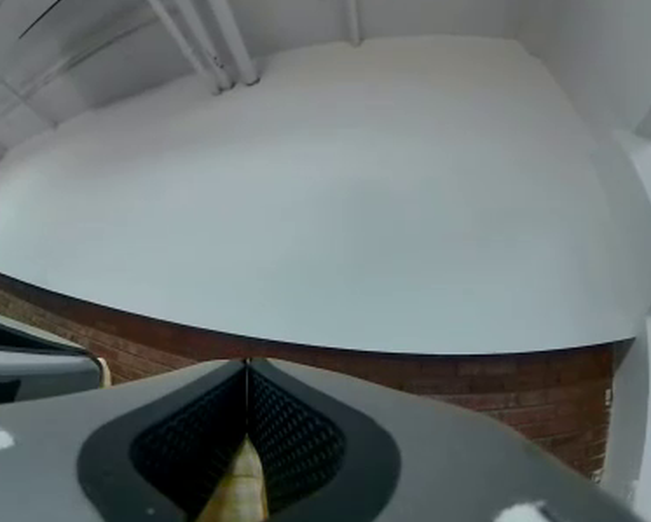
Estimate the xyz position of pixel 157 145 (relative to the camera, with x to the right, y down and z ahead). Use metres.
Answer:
(-0.947, -0.668, 1.216)

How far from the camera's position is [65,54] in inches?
40.35

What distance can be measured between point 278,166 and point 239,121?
1.342ft

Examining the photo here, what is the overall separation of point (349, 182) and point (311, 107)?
48.9 cm

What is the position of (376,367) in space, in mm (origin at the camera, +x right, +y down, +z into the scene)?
(186, 372, 932)

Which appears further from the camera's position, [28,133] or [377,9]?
[28,133]

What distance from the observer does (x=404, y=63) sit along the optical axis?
1208 mm

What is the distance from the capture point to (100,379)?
99mm

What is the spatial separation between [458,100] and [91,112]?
2.806 meters

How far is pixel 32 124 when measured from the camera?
58.47 inches

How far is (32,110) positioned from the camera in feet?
4.337

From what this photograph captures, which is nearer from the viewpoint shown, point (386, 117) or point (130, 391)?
point (130, 391)

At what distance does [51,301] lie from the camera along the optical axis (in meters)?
1.119

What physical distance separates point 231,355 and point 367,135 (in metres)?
1.071

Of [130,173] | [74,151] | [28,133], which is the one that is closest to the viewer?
[130,173]

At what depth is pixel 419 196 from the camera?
96.4 centimetres

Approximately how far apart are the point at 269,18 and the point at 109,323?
1977mm

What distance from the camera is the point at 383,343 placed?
829 mm

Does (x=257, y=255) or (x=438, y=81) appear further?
(x=438, y=81)

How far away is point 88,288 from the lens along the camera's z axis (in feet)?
3.171

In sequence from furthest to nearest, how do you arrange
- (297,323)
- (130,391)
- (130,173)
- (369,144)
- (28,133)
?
(28,133), (130,173), (369,144), (297,323), (130,391)

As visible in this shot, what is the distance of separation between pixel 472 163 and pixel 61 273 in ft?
6.883

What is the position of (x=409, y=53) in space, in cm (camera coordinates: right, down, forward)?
(53.5, -112.0, 123.5)
